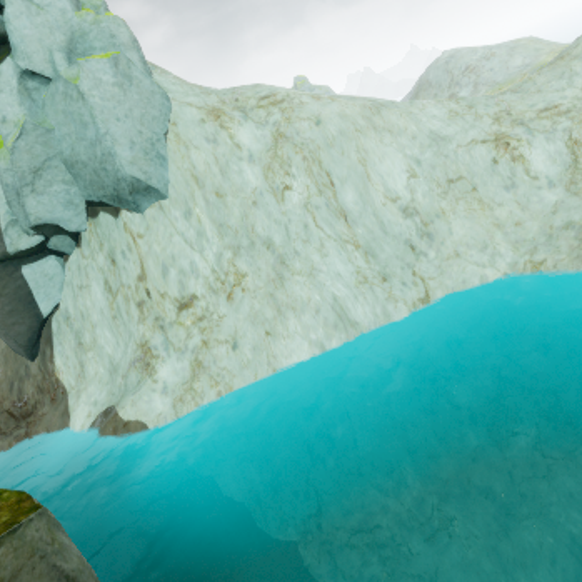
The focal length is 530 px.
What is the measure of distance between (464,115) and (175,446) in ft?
59.4

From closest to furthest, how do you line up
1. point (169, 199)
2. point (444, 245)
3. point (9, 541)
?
point (9, 541), point (444, 245), point (169, 199)

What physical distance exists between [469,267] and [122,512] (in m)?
16.1

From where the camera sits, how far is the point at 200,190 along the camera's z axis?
22731 mm

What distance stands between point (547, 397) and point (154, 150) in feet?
58.5

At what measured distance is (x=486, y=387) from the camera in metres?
19.3

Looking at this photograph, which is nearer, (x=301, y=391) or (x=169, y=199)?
(x=301, y=391)

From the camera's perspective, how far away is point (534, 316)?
62.6 ft

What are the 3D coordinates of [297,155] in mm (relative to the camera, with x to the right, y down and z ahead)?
(290, -5769, 22216)

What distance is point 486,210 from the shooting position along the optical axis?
2115 centimetres

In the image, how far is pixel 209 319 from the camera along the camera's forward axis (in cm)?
2224

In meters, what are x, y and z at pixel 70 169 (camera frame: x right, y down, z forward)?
(-9.41, -5.29, 22.74)

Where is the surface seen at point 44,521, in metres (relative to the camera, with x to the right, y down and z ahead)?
(-3.86, 3.57, 8.65)

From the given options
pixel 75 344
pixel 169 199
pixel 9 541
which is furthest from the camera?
pixel 75 344

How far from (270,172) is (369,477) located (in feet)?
41.2

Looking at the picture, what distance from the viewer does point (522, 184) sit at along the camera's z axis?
20.9m

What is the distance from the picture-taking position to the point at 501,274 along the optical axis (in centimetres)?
1993

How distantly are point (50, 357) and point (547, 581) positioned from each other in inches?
882

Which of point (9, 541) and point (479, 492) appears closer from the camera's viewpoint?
point (9, 541)

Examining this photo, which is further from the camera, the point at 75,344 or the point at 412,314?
the point at 75,344

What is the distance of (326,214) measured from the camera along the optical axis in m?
21.8

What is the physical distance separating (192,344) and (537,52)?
44.2 meters

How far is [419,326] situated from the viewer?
805 inches
